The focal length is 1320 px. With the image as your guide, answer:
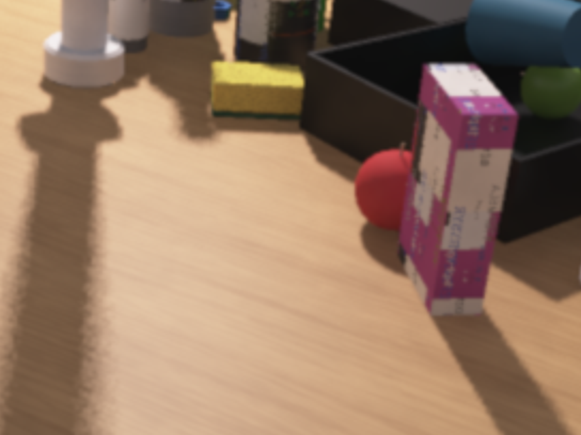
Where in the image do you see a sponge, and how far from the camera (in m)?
[257, 90], 1.235 m

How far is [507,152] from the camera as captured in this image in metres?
0.907

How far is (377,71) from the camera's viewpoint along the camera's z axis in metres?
1.270

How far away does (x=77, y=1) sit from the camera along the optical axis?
1.249 meters

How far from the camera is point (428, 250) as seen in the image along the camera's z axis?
37.83 inches
